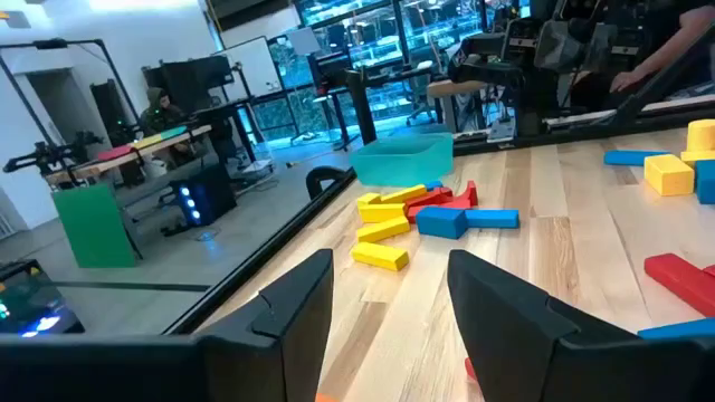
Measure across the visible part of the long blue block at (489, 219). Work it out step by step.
Actual size ~ 6.2 cm
Opposite edges: (467, 219), (518, 219)
Size in pixels = 518 - 467 = 51 px
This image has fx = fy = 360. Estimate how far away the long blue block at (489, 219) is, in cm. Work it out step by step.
Distance = focal length * actual size / size in pixels = 360 * 6.2 / 51 = 43.8 cm
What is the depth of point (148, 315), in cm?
212.6
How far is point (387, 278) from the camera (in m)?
0.43
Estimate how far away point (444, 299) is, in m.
0.37
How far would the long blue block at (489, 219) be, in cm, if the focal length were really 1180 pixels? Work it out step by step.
Distance = focal length * actual size / size in pixels = 1180 * 6.2 / 51 = 143.5 cm
